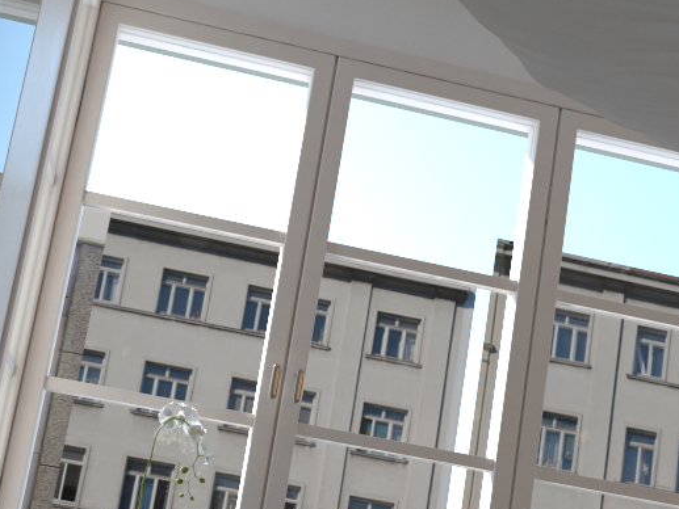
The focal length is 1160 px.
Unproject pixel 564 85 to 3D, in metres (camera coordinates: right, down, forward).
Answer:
(0.28, -0.21, 1.49)

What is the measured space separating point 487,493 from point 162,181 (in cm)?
1474

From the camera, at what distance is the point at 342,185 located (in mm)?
30092

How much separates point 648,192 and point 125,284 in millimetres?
38596

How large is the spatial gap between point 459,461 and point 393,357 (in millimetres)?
55611

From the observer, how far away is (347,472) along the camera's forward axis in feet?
188

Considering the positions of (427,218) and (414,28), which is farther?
(427,218)

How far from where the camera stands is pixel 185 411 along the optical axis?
294 cm

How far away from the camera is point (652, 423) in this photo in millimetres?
52074

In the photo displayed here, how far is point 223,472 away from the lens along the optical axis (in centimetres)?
5825

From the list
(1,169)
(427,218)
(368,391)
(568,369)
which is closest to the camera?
(1,169)

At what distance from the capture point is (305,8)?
11.6ft

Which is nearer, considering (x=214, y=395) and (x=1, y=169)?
(x=1, y=169)

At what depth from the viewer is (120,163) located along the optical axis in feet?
101

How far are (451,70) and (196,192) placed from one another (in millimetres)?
27462

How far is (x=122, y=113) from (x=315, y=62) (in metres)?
28.2

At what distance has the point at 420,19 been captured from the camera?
11.8ft

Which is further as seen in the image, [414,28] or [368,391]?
[368,391]

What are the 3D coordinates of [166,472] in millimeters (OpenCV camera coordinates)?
(-8906, 11163, 58565)

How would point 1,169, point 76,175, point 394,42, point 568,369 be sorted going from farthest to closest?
point 568,369 → point 394,42 → point 76,175 → point 1,169

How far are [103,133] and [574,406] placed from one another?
2998cm

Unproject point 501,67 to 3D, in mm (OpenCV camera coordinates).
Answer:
(481, -551, 3594)

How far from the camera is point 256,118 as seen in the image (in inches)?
1205
